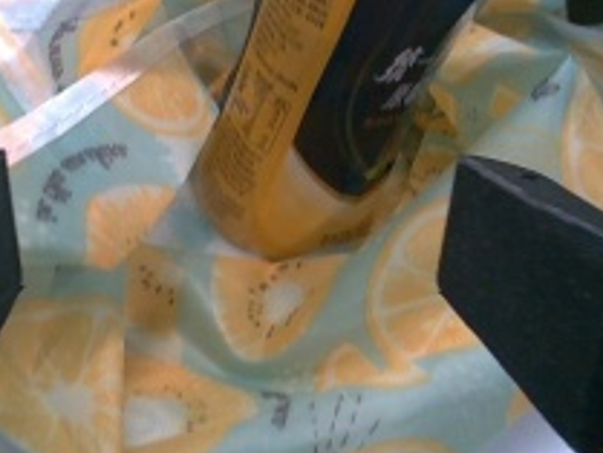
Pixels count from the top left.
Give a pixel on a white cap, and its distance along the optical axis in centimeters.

can't see any white cap

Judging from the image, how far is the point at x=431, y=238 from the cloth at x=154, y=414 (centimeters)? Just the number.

8

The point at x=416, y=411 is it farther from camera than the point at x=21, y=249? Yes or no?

yes

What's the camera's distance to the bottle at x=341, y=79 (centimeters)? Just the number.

15

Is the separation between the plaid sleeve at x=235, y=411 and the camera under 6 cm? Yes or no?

no plaid sleeve in this image

